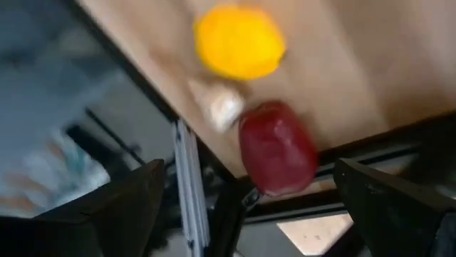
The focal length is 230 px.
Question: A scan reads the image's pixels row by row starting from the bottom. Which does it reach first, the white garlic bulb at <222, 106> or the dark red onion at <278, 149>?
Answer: the dark red onion

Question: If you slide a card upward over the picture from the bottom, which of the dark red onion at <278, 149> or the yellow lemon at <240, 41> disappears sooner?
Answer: the dark red onion

